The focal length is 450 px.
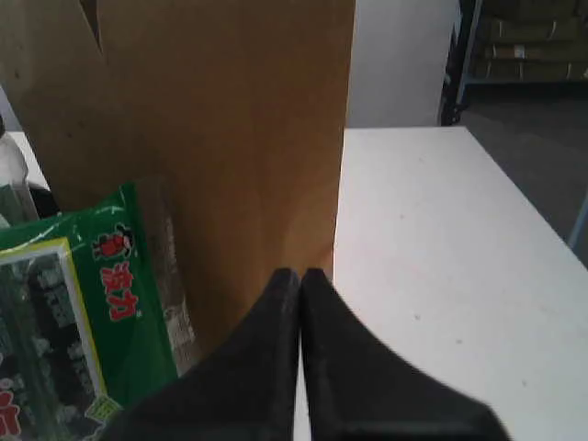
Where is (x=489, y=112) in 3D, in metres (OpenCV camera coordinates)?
(1.301, -0.590, 3.023)

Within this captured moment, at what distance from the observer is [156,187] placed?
25.7cm

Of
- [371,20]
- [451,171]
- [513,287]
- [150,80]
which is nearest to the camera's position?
[150,80]

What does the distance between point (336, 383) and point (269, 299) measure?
0.03 metres

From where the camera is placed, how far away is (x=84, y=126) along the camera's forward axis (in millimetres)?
249

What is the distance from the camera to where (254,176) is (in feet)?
0.87

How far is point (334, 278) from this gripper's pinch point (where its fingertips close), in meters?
0.30

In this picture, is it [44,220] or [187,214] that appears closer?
[44,220]

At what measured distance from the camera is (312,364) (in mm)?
79

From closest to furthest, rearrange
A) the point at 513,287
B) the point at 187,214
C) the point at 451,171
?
the point at 187,214, the point at 513,287, the point at 451,171

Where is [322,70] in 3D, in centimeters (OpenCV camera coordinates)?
(1.6, -7.4, 25.4)

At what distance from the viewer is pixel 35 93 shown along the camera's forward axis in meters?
0.25

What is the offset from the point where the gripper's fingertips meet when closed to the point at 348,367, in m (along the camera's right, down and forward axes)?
(0.007, -0.008, -0.050)

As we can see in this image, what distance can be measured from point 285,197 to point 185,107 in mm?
86

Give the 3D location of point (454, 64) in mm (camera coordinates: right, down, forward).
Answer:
(311, -264, 880)

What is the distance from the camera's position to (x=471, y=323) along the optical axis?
373mm

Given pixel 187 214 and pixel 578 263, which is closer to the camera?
pixel 187 214

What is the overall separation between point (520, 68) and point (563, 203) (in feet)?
4.55

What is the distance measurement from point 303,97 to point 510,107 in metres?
3.27

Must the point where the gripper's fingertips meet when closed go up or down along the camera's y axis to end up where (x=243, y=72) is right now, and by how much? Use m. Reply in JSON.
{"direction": "up", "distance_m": 0.099}

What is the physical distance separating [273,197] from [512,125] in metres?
2.96

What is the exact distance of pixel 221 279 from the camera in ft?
0.99

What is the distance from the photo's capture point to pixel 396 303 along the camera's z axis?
39.1 cm

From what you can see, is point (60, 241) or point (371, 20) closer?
point (60, 241)

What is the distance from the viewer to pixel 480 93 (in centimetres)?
327.4

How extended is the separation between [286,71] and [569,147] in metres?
2.84

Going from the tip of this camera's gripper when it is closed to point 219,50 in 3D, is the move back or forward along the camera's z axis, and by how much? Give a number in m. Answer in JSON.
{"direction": "forward", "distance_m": 0.102}
